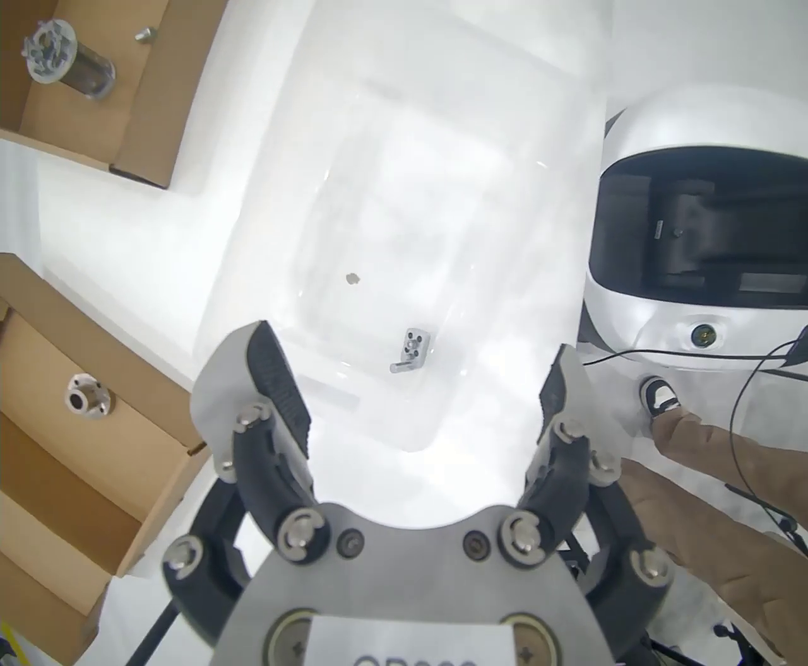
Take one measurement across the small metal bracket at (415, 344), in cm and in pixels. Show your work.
Real size ~ 4.7 cm
Edges: (403, 371), (423, 330)
Apparent size = sqrt((423 - 403)**2 + (371 - 330)**2) = 46 px
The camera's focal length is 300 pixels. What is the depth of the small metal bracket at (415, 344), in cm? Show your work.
Distance = focal length * real size / apparent size = 300 * 4.7 / 46 = 30.7 cm
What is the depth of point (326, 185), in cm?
29.3
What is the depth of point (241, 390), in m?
0.089
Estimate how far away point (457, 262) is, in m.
0.307
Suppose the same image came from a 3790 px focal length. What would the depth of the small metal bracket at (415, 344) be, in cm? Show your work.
Distance = focal length * real size / apparent size = 3790 * 4.7 / 46 = 387.2 cm
